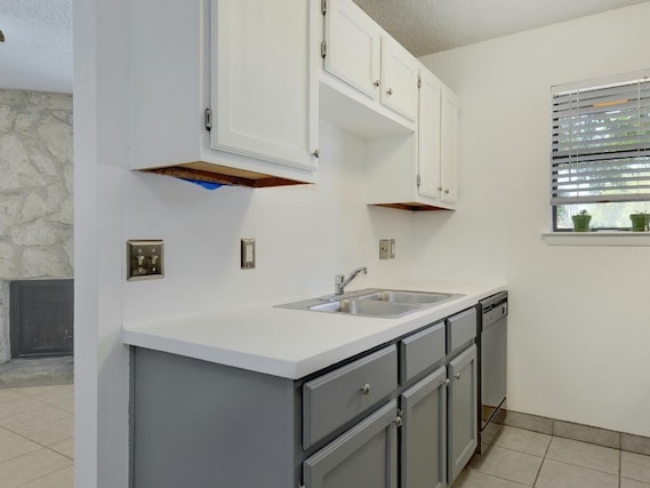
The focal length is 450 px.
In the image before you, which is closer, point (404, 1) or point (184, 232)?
point (184, 232)

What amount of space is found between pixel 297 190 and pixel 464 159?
4.73ft

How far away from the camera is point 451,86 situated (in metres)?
3.04

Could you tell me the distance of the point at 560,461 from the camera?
236 centimetres

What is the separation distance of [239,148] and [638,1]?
251 centimetres

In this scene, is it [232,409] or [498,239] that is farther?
[498,239]

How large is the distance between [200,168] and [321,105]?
82 cm

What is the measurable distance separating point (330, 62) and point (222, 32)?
567 mm

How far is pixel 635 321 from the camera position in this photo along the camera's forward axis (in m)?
2.47

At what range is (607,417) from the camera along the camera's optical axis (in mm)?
2546

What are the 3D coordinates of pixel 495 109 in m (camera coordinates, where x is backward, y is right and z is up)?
(-2.88, 1.11, 0.88)

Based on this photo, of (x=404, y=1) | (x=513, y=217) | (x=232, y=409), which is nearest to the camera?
(x=232, y=409)

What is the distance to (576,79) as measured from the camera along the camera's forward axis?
8.66 ft

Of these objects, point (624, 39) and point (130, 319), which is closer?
point (130, 319)

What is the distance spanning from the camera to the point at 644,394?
8.03 ft

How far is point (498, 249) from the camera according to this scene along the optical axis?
2868mm

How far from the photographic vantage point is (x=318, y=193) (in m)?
2.24

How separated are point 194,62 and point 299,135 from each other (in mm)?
438

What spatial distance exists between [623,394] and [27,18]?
4.10m

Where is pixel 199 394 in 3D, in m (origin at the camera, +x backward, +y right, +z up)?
(-1.24, -0.35, -0.41)

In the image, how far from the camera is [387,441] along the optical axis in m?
1.44

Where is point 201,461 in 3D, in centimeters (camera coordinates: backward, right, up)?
(-124, -34, -59)

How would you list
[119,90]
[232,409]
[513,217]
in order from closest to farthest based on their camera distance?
[232,409]
[119,90]
[513,217]
